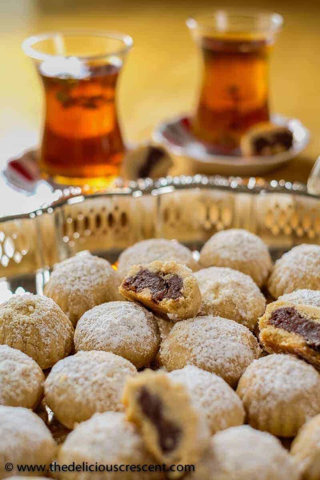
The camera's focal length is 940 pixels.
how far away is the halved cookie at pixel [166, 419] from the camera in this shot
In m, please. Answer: Estimated at 0.338 m.
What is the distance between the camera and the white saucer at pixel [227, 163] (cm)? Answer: The white saucer at pixel [227, 163] sits about 61.3 cm away.
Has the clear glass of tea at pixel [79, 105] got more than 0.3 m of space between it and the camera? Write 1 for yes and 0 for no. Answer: 1
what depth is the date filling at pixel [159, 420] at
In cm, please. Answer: It's about 33.9 cm away.
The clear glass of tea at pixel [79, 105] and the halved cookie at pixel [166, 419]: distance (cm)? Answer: It's about 28.6 cm.
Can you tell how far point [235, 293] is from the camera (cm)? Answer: It's 44.4 cm away.
